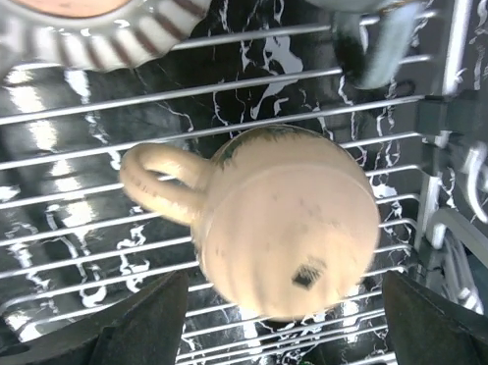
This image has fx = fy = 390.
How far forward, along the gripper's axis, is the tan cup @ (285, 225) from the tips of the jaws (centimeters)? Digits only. 2.6
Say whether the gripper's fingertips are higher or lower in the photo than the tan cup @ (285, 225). lower
